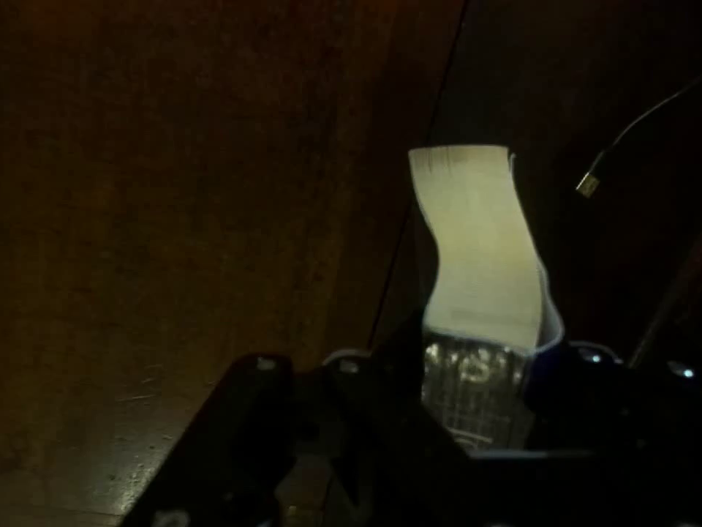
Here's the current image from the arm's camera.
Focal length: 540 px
Would the point at column 151, row 105 be farther from the viewpoint than the point at column 232, row 352? Write 1 for yes and 0 for no.
0

Depth to the point at column 4, row 402, please. I need it in m. Just the number.
0.437

Would you say the point at column 564, row 323 is behind the point at column 448, row 66, depth-wise, from the camera's view? Write 1 for yes and 0 for no.
1

Is the point at column 678, row 289 in front of the point at column 35, row 157, as seen from the camera? Write 1 for yes and 0 for no.
0

